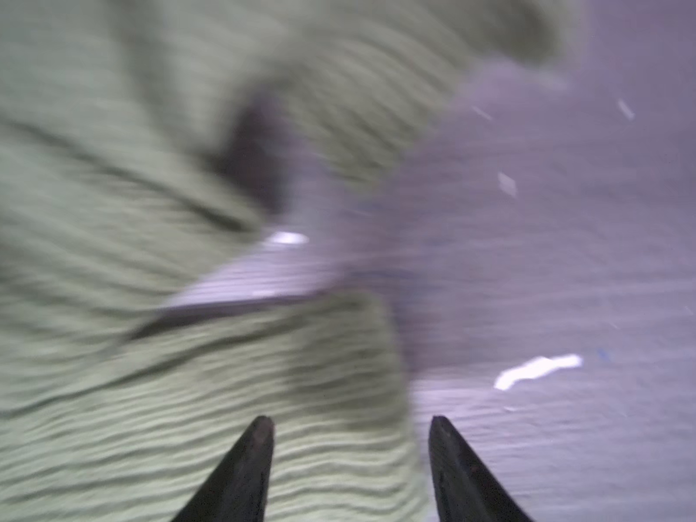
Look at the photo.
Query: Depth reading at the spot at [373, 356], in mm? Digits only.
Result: 121
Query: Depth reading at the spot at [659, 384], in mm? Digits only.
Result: 115
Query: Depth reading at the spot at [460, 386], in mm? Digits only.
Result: 121
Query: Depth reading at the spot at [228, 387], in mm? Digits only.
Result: 128
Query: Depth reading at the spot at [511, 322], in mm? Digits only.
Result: 113
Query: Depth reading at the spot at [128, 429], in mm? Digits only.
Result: 132
